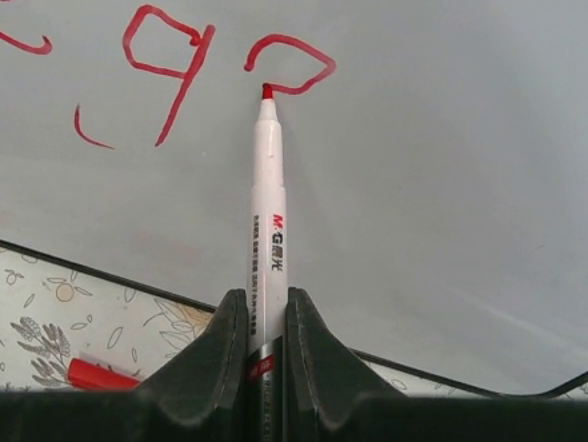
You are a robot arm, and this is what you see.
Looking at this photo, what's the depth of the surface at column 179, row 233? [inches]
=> 8.6 in
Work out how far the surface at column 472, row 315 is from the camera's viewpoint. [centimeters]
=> 23.2 cm
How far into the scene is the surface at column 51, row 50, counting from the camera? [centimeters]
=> 16.5 cm
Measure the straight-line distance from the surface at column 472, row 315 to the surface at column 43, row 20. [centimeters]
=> 20.1 cm
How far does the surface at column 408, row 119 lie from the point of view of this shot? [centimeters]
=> 15.9 cm
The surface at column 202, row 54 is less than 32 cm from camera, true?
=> yes
